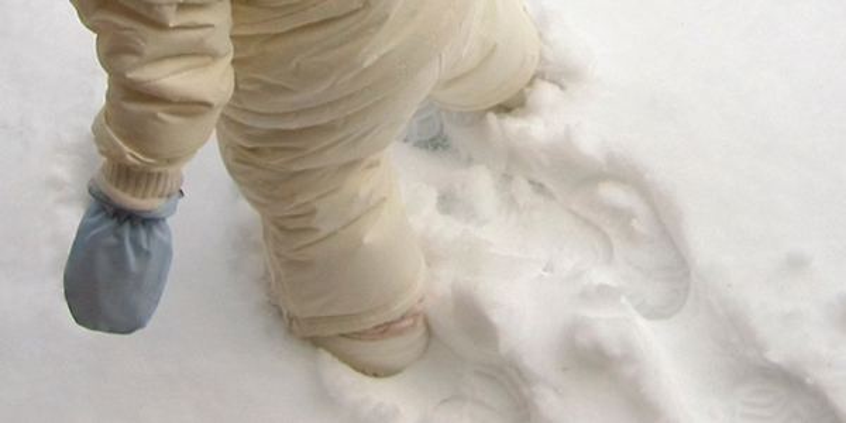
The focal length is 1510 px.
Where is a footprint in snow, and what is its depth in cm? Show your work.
Location: (636, 247)
Opposite edges: (594, 181), (677, 312)
Apparent span = √((677 - 594)² + (312 - 181)²) = 155 px
True span ≈ 15.4 cm
Distance = focal length · true span / apparent span = 1510 · 15.4 / 155 = 150.0 cm
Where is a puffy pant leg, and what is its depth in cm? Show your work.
Location: (333, 215)
Opposite edges: (313, 127), (356, 330)
Apparent span = √((356 - 313)² + (330 - 127)²) = 208 px
True span ≈ 18.3 cm
Distance = focal length · true span / apparent span = 1510 · 18.3 / 208 = 132.9 cm
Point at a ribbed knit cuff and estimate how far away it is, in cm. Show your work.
Location: (137, 185)
Opposite edges: (95, 179), (178, 189)
Apparent span = √((178 - 95)² + (189 - 179)²) = 84 px
True span ≈ 6.0 cm
Distance = focal length · true span / apparent span = 1510 · 6.0 / 84 = 107.9 cm
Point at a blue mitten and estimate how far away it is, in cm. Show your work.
Location: (119, 264)
Opposite edges: (99, 330), (134, 210)
Apparent span = √((134 - 99)² + (330 - 210)²) = 125 px
True span ≈ 9.4 cm
Distance = focal length · true span / apparent span = 1510 · 9.4 / 125 = 113.6 cm
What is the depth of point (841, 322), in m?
1.414
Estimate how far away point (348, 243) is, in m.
1.333
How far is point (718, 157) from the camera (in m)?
1.540
